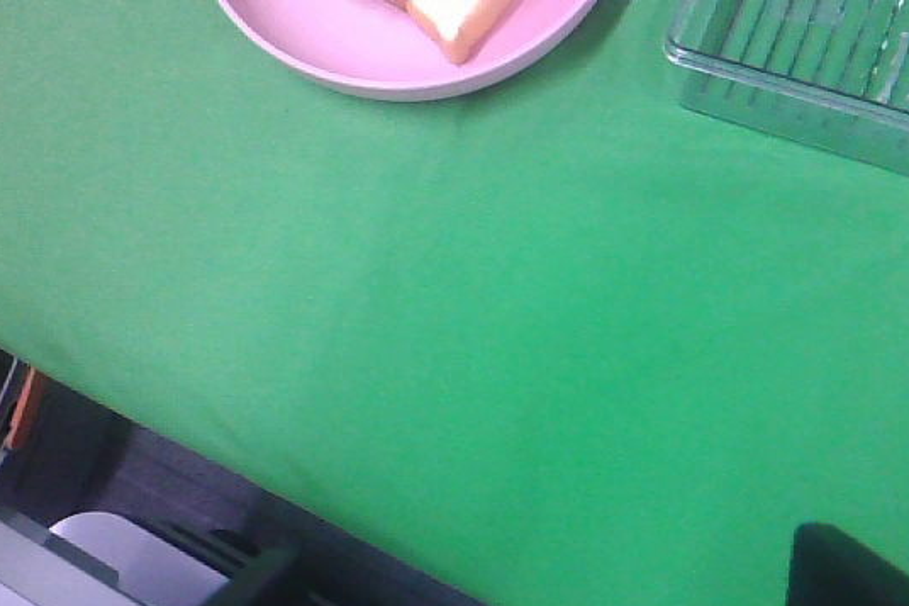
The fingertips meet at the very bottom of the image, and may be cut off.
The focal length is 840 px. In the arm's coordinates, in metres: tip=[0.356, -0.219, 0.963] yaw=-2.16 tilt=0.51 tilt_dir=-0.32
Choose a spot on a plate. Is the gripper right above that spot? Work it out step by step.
Plate: at (356, 46)
Going straight down, the gripper lands at: (602, 524)
Error right in the image ≈ -0.112 m
Error up in the image ≈ 0.218 m
Image right, in the arm's axes = (cos(yaw), sin(yaw)) = (cos(-2.16), sin(-2.16)) = (-0.556, -0.831)
Image up, in the arm's axes = (-sin(yaw), cos(yaw)) = (0.831, -0.556)
Move = error right · image right + error up · image up = -0.112 · (-0.556, -0.831) + 0.218 · (0.831, -0.556) = (0.243, -0.028) m
Goal = tip + move = (0.356, -0.219) + (0.243, -0.028) = (0.599, -0.247) m
Distance to move = √(0.243² + (-0.028)²) = 0.245 m
Lined up (within 0.02 m)? 0.245 ≥ 0.02, so no
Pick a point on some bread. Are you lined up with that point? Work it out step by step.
Bread: at (458, 24)
Going straight down, the gripper lands at: (602, 524)
Error right in the image ≈ -0.061 m
Error up in the image ≈ 0.218 m
Image right, in the arm's axes = (cos(yaw), sin(yaw)) = (cos(-2.16), sin(-2.16)) = (-0.556, -0.831)
Image up, in the arm's axes = (-sin(yaw), cos(yaw)) = (0.831, -0.556)
Move = error right · image right + error up · image up = -0.061 · (-0.556, -0.831) + 0.218 · (0.831, -0.556) = (0.215, -0.071) m
Goal = tip + move = (0.356, -0.219) + (0.215, -0.071) = (0.571, -0.290) m
Distance to move = √(0.215² + (-0.071)²) = 0.226 m
Lined up (within 0.02 m)? 0.226 ≥ 0.02, so no
